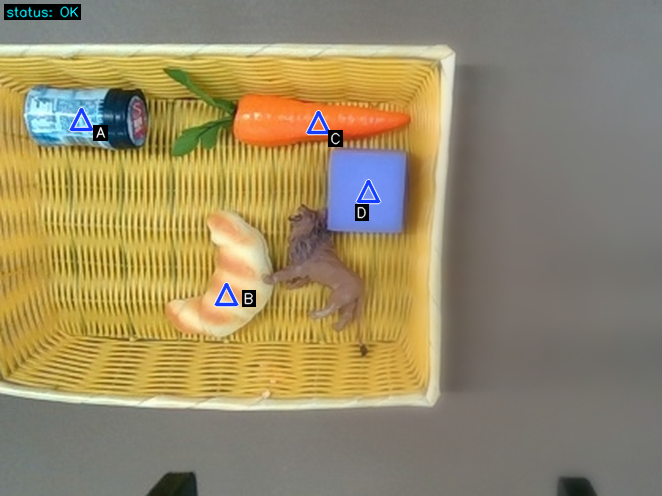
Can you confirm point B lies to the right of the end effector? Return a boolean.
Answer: False
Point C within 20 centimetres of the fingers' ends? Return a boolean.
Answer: False
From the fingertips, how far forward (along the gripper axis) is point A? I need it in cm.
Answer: 33.3 centimetres
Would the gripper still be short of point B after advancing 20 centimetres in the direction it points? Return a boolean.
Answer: True
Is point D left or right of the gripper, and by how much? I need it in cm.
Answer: 3.0 centimetres to the left
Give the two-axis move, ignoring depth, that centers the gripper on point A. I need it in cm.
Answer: 25.5 centimetres to the left, 13.9 centimetres up
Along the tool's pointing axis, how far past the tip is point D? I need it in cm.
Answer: 33.1 centimetres
